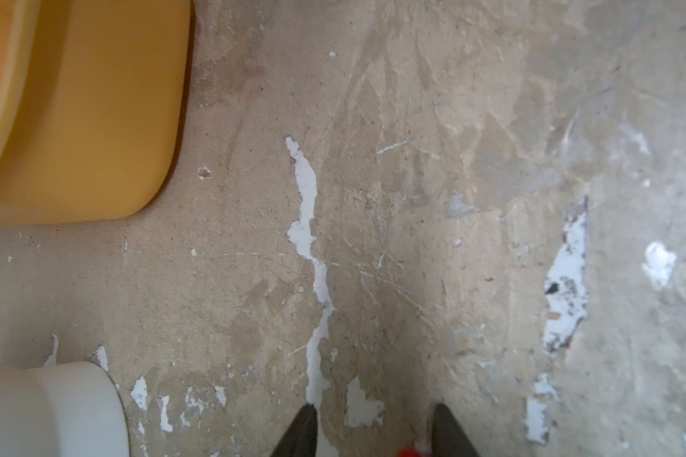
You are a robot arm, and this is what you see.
Relative to the jaws, the side-to-side position of the yellow tub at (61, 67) is 11.7 centimeters to the left.
Along the camera's viewing axis, the yellow tub is 11.5 centimeters out.
The vertical component of the yellow tub's offset from the gripper axis, in the wrist image, is 9.3 centimeters up.
